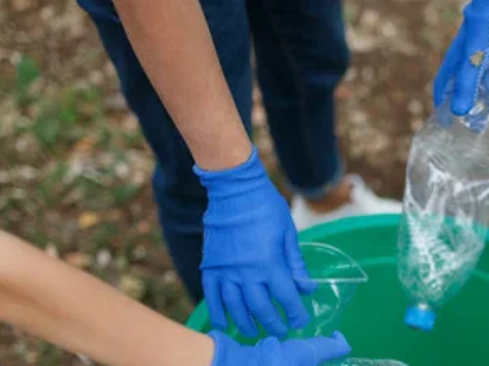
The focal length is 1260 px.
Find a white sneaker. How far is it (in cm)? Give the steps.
Pixel: (348, 209)
Edge pixels: (292, 215), (400, 203)
Size in the image = √((400 - 292)² + (215 - 203)²) = 109 px
True size ≈ 13.5 cm
Depth = focal length · true size / size in the image = 1260 · 13.5 / 109 = 156.1 cm
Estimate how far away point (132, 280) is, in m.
1.563
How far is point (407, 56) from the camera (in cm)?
181.5
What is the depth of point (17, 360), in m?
1.501
